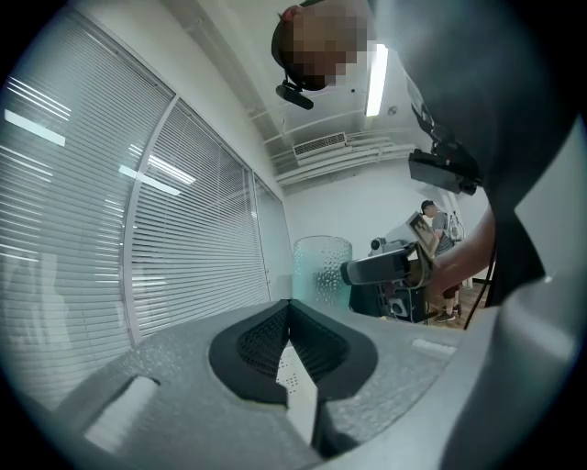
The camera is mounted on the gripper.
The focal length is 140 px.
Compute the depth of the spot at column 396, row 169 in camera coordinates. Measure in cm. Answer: 237
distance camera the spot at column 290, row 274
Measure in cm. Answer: 204
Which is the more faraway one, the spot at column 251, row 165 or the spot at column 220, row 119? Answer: spot at column 251, row 165
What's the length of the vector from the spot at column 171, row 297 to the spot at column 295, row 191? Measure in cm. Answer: 276
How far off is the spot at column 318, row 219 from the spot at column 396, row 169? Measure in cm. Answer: 205
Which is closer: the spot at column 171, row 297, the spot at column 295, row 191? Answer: spot at column 171, row 297
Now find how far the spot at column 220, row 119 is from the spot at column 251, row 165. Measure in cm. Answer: 64
